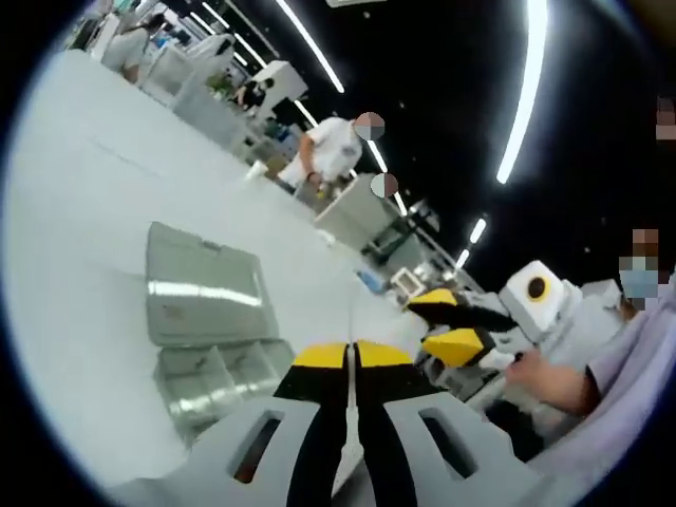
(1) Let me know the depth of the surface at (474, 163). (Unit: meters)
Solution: ~2.899 m
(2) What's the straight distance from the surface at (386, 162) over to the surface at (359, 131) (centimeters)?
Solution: ~368.9 cm
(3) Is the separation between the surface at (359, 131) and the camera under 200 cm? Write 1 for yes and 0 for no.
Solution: 1
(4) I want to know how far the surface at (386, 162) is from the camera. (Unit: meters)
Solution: ~5.012 m
